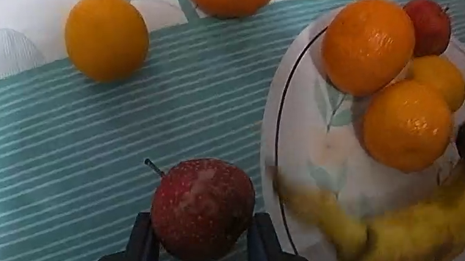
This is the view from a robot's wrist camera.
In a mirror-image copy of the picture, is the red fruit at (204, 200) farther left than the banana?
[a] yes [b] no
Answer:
[b] no
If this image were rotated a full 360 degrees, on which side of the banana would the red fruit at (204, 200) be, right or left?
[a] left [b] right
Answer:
[a] left
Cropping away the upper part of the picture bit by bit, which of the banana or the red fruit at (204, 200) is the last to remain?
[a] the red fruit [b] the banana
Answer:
[b] the banana
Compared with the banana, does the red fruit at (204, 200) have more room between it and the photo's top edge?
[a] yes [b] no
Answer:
[b] no
